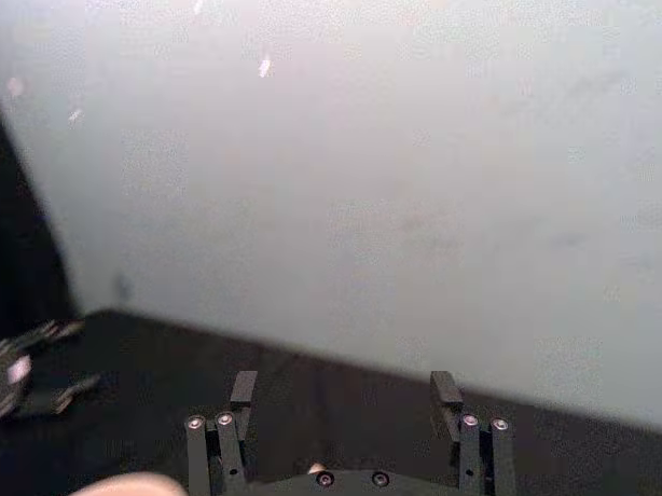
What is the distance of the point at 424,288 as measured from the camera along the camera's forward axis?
1.472ft

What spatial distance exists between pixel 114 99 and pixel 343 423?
55.3 centimetres

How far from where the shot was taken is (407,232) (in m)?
0.436

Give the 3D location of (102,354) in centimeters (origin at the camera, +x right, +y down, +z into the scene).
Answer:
(-36.3, 16.9, 66.4)

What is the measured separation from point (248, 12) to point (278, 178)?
17.8 centimetres

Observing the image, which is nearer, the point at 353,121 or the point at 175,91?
the point at 353,121

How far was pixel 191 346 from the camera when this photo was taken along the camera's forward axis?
633 millimetres

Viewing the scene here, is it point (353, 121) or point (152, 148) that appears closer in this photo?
point (353, 121)

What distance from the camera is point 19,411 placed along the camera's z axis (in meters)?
0.336

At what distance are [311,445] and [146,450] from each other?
181 mm

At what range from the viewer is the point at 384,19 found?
1.226 feet

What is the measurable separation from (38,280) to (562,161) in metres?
0.981

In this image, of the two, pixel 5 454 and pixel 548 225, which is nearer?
pixel 548 225

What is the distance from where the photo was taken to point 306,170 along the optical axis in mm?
477

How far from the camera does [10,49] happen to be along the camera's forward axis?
28.75 inches

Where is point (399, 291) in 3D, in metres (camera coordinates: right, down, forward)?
(0.075, 0.048, 0.467)

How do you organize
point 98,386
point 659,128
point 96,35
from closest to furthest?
point 659,128
point 98,386
point 96,35

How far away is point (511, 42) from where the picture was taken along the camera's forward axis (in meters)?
0.329

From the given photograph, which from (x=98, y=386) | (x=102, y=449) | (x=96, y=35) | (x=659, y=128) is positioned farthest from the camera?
(x=96, y=35)

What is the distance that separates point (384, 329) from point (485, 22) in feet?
1.061

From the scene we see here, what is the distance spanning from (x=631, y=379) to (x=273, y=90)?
1.449 ft

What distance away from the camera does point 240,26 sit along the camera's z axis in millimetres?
456

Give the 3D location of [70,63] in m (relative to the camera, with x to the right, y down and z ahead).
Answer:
(-0.404, -0.287, 0.649)
